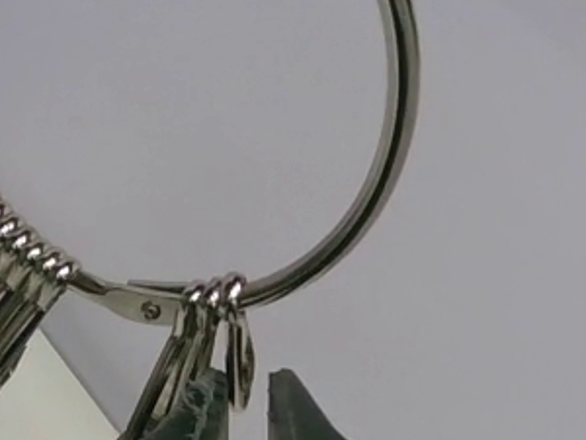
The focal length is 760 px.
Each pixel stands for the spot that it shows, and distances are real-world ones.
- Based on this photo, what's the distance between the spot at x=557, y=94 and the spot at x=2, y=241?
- about 56.0 cm
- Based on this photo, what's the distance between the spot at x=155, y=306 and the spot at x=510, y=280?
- about 52.8 cm
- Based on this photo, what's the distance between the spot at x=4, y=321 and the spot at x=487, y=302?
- about 53.5 cm
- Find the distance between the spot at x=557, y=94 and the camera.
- about 62.5 cm
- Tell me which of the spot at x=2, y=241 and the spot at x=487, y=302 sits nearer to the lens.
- the spot at x=2, y=241
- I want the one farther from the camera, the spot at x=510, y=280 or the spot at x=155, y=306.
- the spot at x=510, y=280
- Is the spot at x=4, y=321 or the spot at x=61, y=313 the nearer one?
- the spot at x=4, y=321
